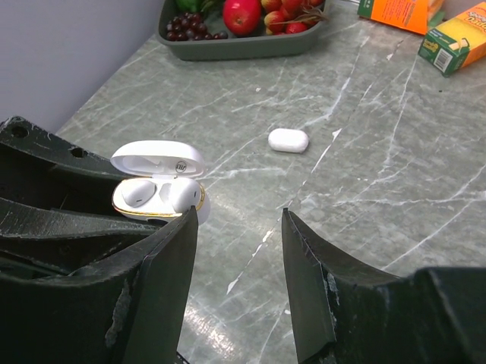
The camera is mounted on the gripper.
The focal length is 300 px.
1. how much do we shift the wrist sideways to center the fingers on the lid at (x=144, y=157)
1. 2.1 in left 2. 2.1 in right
1
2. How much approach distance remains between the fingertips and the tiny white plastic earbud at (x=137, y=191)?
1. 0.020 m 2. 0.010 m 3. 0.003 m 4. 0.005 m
1
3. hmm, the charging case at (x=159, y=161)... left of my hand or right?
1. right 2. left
2
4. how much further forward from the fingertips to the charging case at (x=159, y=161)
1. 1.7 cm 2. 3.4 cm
2
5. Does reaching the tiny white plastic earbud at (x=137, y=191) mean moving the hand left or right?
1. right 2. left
2
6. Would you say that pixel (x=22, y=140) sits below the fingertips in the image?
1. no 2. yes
1
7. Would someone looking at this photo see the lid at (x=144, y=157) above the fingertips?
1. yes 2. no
1
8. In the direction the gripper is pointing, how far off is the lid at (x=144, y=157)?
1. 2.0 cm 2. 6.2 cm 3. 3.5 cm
3
